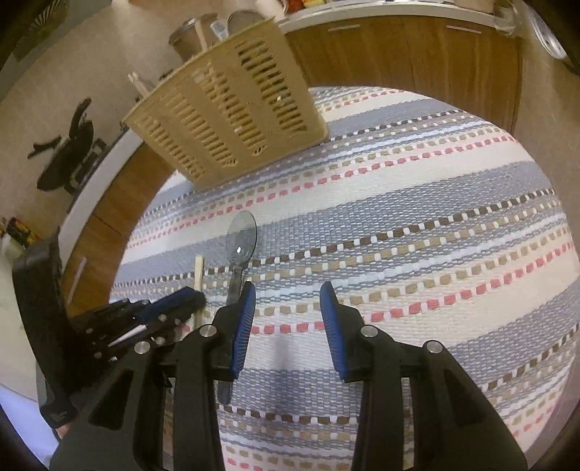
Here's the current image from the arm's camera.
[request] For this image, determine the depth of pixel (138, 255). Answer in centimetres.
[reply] 29.1cm from the camera.
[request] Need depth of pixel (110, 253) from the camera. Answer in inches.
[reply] It's 17.8in away.
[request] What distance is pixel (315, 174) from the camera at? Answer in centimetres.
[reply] I'd estimate 21.3cm.
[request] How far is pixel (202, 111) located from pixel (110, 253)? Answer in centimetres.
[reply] About 50.2cm, straight-line.
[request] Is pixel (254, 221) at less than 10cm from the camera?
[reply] nope
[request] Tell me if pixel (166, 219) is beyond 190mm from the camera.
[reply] yep
